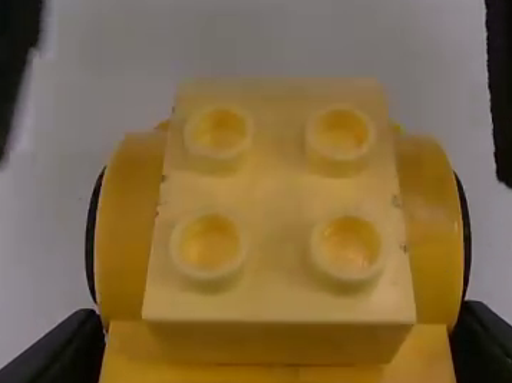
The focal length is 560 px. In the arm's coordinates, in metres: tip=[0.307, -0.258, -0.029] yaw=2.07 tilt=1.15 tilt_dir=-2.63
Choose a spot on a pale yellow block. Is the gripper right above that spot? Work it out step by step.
Pale yellow block: at (277, 237)
Spot straight below the gripper: (277, 337)
Offset right in the picture ≈ 0.001 m
Offset up in the picture ≈ 0.000 m
Picture right, in the arm's axes = (cos(yaw), sin(yaw)) = (cos(2.07), sin(2.07)) = (-0.479, 0.878)
Picture up, in the arm's axes = (-sin(yaw), cos(yaw)) = (-0.878, -0.479)
Move = offset right × picture right + offset up × picture up = 0.001 × (-0.479, 0.878) + 0.000 × (-0.878, -0.479) = (0.000, 0.001) m
Goal = tip + move = (0.307, -0.258) + (0.000, 0.001) = (0.307, -0.257) m
Distance to move = √(0.000² + 0.001²) = 0.001 m
Lined up (within 0.02 m)? 0.001 < 0.02, so yes
